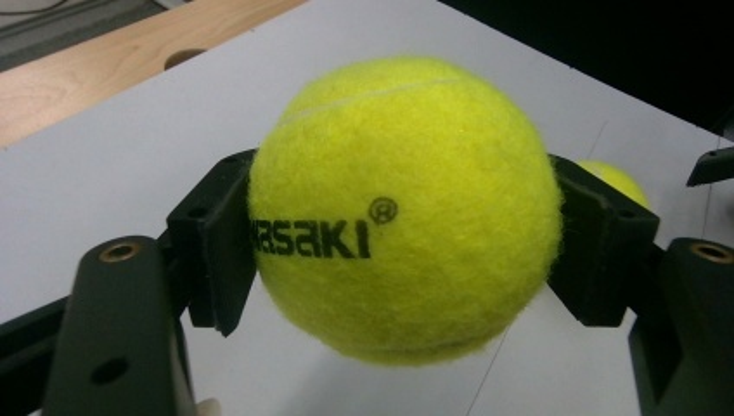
[request] Can you tell me whether the point at (57, 42) or the point at (468, 300) is closer to the camera? Answer in a sentence.
[reply] In this photo, of the point at (57, 42) and the point at (468, 300), the one closer to the camera is the point at (468, 300).
[request] Give the depth of the point at (592, 314) relative to the camera. Measure in m. Answer in a sentence.
[reply] In camera coordinates, the point at (592, 314) has a depth of 0.085 meters.
[request] How much further from the lens than the point at (158, 245) is the point at (104, 23) (m)? Answer in a sentence.
[reply] Taking the point at (158, 245) as the reference, the point at (104, 23) is farther away by 1.323 meters.
[request] Would you say the point at (478, 101) or the point at (530, 351) is farther from the camera? Answer in a sentence.
[reply] Comparing how far the point at (478, 101) and the point at (530, 351) are from the camera, the farther is the point at (530, 351).
[request] The point at (158, 245) from the point at (592, 314), distance (m)? Answer in a sentence.
[reply] A string stretched from the point at (158, 245) to the point at (592, 314) would measure 0.096 meters.
